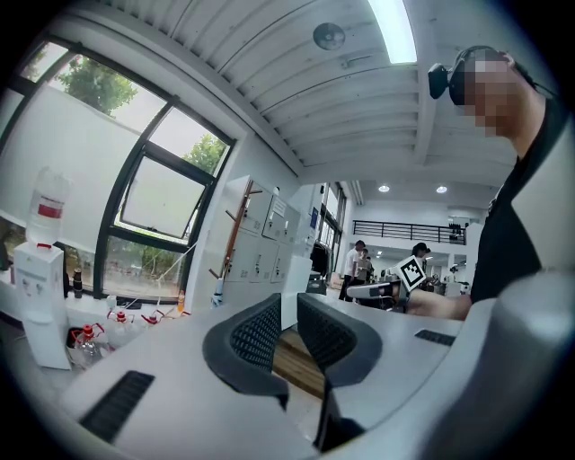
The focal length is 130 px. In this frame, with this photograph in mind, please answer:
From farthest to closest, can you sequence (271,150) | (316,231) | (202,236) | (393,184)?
(393,184)
(316,231)
(271,150)
(202,236)

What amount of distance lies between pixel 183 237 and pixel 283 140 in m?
2.065

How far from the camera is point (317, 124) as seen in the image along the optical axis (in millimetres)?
1573

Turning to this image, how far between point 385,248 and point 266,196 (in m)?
6.814

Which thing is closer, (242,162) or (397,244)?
(242,162)

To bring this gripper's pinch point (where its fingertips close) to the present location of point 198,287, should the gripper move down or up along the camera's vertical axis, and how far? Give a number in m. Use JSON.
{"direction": "down", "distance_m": 0.515}

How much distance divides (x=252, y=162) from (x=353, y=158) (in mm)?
1632

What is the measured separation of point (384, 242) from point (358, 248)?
393.4cm

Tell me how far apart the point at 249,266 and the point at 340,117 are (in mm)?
2042

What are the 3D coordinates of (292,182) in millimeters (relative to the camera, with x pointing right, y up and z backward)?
(51, 857, -2447)

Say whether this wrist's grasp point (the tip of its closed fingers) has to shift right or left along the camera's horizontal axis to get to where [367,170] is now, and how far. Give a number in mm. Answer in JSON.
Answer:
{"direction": "right", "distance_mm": 1227}

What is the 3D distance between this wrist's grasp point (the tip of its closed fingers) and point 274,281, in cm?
150.5

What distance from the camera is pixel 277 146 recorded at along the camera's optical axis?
1876 millimetres

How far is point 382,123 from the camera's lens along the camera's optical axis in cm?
124.5

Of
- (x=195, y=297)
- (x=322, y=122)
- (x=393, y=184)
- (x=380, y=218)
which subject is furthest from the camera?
(x=380, y=218)

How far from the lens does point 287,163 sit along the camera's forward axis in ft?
7.118

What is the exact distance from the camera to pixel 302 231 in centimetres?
213.4

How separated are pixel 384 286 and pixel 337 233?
589.6 centimetres

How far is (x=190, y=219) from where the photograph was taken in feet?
5.005

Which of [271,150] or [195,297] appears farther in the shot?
[271,150]

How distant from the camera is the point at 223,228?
1106 mm

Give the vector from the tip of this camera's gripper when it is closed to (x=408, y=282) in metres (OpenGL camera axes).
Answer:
(0.261, -0.069, -0.128)

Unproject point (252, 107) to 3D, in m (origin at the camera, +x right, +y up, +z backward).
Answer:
(-0.484, 1.600, -1.399)

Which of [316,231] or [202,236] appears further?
[316,231]

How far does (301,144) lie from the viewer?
79.20 inches

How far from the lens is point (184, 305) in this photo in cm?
119.0

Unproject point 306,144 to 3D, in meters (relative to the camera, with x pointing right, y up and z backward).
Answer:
(0.278, 1.380, -1.992)
